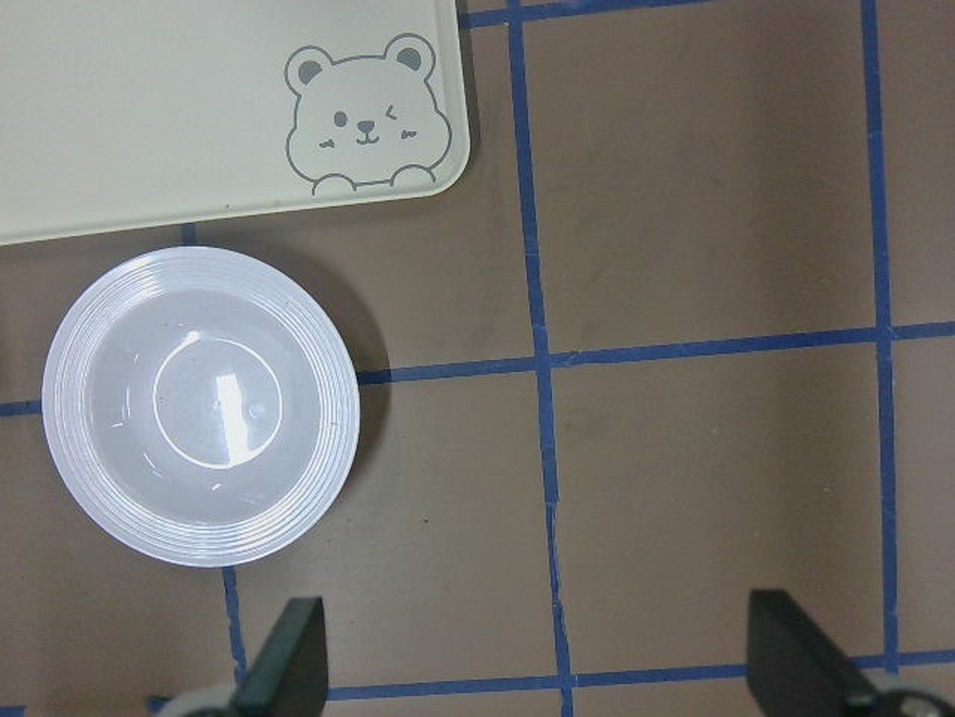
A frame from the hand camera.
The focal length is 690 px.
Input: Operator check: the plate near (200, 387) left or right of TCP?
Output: For alignment with the plate near (200, 387), the direction of travel is left.
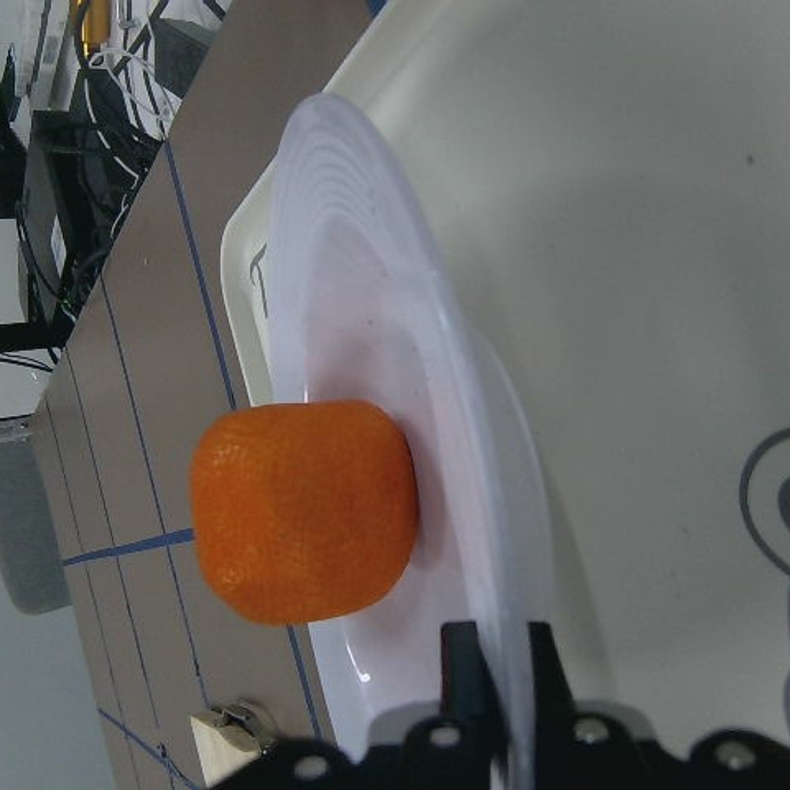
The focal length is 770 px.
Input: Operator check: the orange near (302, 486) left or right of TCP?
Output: For alignment with the orange near (302, 486), the direction of travel is left.
